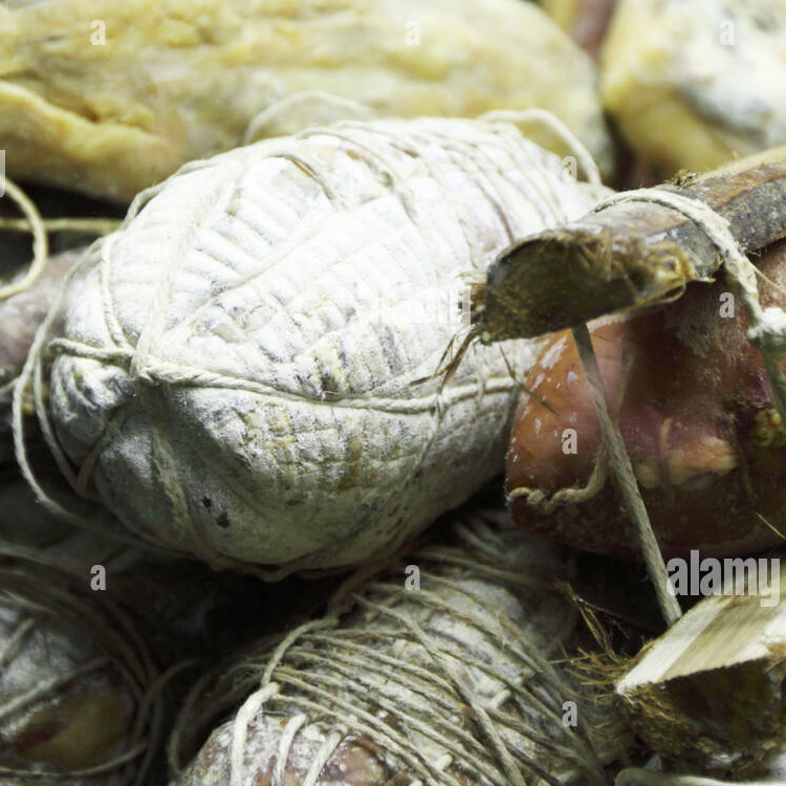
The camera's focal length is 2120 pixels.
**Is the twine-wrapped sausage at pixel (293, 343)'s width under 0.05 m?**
no

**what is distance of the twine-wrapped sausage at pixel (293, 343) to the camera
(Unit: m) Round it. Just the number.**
0.58

